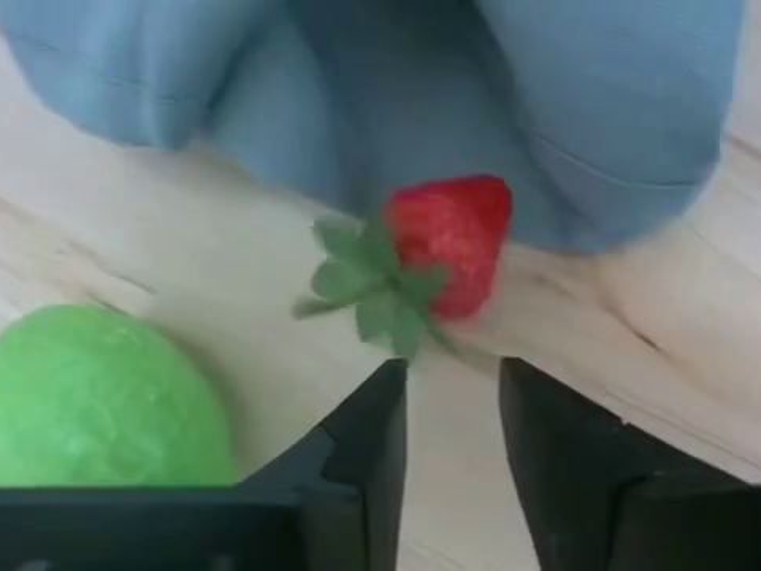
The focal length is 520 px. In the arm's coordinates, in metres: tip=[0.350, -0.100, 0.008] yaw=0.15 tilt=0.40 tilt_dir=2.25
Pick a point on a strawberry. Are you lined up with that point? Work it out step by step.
Strawberry: at (441, 246)
Where the gripper would land: (463, 362)
Error right in the image ≈ -0.002 m
Error up in the image ≈ 0.028 m
Image right, in the arm's axes = (cos(yaw), sin(yaw)) = (cos(0.15), sin(0.15)) = (0.989, 0.149)
Image up, in the arm's axes = (-sin(yaw), cos(yaw)) = (-0.149, 0.989)
Move = error right * image right + error up * image up = -0.002 * (0.989, 0.149) + 0.028 * (-0.149, 0.989) = (-0.006, 0.027) m
Goal = tip + move = (0.350, -0.100) + (-0.006, 0.027) = (0.344, -0.073) m
Distance to move = sqrt((-0.006)^2 + 0.027^2) = 0.028 m
Lined up (within 0.02 m)? 0.028 >= 0.02, so no
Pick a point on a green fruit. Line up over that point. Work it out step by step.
Green fruit: at (95, 395)
Where the gripper would land: (463, 362)
Error right in the image ≈ -0.070 m
Error up in the image ≈ -0.003 m
Image right, in the arm's axes = (cos(yaw), sin(yaw)) = (cos(0.15), sin(0.15)) = (0.989, 0.149)
Image up, in the arm's axes = (-sin(yaw), cos(yaw)) = (-0.149, 0.989)
Move = error right * image right + error up * image up = -0.070 * (0.989, 0.149) + (-0.003) * (-0.149, 0.989) = (-0.069, -0.013) m
Goal = tip + move = (0.350, -0.100) + (-0.069, -0.013) = (0.281, -0.113) m
Distance to move = sqrt((-0.069)^2 + (-0.013)^2) = 0.070 m
Lined up to begin with (within 0.02 m)? 0.070 >= 0.02, so no
